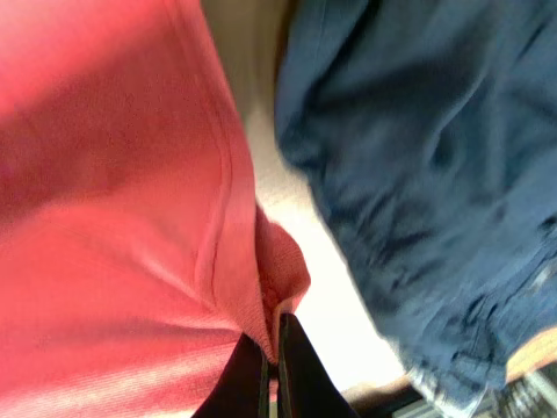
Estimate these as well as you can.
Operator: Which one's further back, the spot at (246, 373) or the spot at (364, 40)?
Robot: The spot at (364, 40)
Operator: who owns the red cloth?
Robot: Can't tell who owns it from the photo.
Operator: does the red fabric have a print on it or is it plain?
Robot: It looks plain red, with no print visible.
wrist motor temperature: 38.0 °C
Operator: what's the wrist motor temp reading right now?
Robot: The wrist motor temperature reads 38.0 °C.
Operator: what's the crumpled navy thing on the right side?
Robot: a piece of dark blue fabric
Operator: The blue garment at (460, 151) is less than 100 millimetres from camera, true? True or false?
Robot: False
